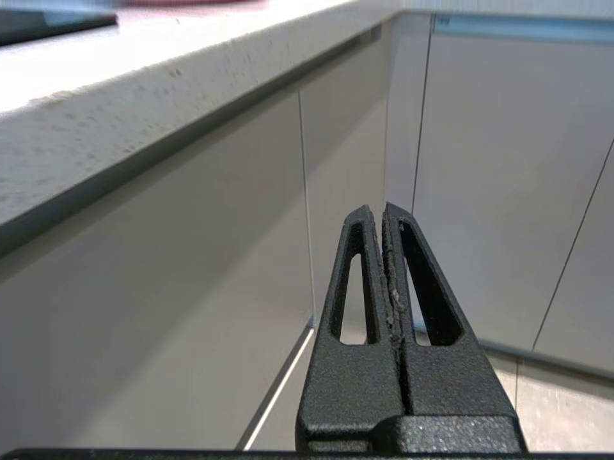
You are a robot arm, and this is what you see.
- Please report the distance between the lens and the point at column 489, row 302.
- 93 cm
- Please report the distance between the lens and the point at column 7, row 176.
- 17 cm
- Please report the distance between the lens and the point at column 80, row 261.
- 24 cm
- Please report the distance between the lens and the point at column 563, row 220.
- 75 cm
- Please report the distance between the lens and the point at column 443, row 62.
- 69 cm
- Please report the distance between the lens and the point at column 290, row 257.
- 49 cm
